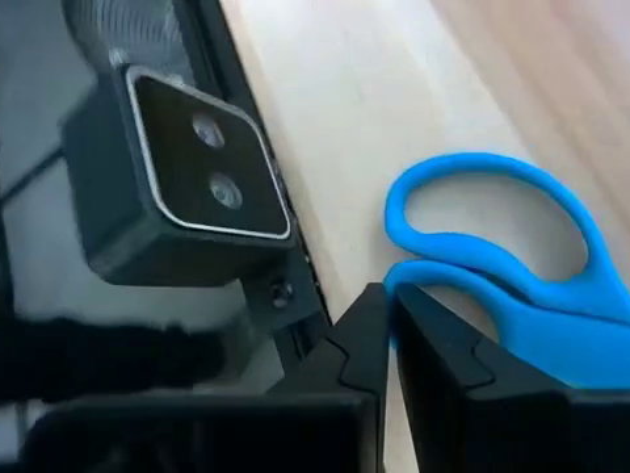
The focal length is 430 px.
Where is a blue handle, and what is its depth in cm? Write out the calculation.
Pixel: (592, 296)
Opposite edges: (513, 287), (558, 182)
Apparent size = sqrt((558 - 513)**2 + (287 - 182)**2) = 114 px
True size ~ 2.7 cm
Depth = focal length * true size / apparent size = 430 * 2.7 / 114 = 10.2 cm
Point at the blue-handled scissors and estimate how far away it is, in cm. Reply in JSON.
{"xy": [578, 330], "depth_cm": 9.5}
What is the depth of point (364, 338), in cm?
7.6
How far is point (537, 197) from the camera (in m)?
0.104
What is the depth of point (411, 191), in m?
0.115
